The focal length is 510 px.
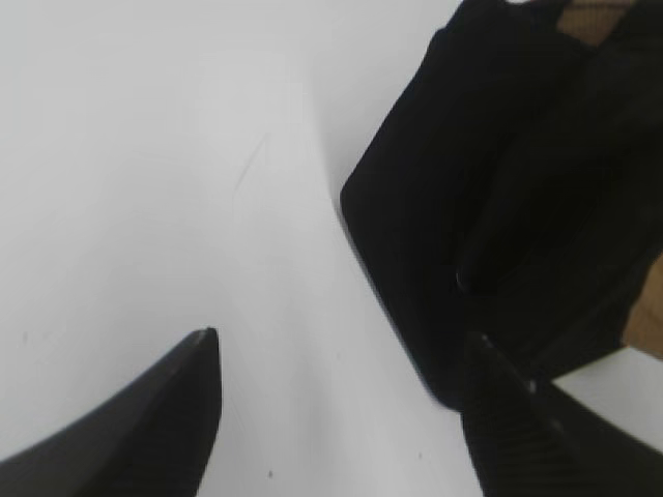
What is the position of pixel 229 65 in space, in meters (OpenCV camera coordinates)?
(-0.073, -0.119, 0.366)

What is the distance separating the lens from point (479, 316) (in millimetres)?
236

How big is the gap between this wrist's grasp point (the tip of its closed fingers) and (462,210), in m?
0.127

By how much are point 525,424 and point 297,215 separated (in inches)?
9.76

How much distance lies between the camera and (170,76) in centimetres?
35.6

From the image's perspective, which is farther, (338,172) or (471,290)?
(338,172)

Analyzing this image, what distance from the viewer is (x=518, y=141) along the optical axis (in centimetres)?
19.1

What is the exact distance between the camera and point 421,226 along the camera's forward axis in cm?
25.6

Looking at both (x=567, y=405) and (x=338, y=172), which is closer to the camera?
(x=567, y=405)

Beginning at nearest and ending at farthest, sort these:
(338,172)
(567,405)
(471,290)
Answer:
1. (567,405)
2. (471,290)
3. (338,172)

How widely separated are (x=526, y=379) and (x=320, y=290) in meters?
0.216

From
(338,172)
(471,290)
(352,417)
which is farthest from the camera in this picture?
(338,172)

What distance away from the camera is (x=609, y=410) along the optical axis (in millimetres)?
300

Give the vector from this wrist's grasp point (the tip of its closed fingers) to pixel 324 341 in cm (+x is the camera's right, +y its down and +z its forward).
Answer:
(-0.6, 3.2, 17.3)

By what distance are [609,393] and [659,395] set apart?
0.105 feet

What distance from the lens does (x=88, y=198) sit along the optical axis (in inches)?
12.22

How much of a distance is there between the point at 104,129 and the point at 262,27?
14.0cm

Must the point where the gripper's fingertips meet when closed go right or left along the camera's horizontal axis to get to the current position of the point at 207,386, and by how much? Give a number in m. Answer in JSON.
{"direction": "left", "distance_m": 0.028}

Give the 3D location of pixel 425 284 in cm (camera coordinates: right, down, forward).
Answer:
(4.9, 2.8, 26.6)

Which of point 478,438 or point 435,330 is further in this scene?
point 435,330

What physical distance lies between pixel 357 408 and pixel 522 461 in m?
0.204

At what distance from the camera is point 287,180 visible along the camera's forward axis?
33.3 centimetres

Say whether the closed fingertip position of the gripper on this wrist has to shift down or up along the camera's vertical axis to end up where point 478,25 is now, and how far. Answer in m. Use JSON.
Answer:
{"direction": "up", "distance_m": 0.107}

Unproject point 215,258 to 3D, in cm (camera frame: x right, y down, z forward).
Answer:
(-6.9, 1.6, 30.5)

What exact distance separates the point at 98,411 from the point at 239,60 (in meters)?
0.326

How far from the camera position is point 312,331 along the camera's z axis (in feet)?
0.967

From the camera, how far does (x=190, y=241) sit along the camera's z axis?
30.7cm
